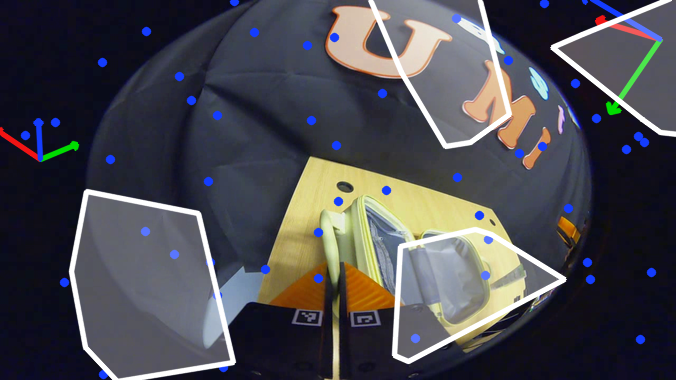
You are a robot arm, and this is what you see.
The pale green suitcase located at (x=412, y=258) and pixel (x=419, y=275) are 4.7 centimeters apart.
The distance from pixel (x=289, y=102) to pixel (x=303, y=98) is 4.8 centimeters.
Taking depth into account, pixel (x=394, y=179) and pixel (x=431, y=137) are 25.3 centimeters apart.
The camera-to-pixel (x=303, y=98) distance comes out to 44.9 centimeters.
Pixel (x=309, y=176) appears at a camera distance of 56.2 centimeters.
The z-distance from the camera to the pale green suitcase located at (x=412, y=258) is 31.4 centimeters.
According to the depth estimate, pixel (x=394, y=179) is 67.0 centimeters from the camera.
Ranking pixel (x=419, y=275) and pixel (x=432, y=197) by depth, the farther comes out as pixel (x=432, y=197).
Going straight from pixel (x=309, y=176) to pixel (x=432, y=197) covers 51.5 centimeters.
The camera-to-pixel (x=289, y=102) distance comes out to 45.9 centimeters.
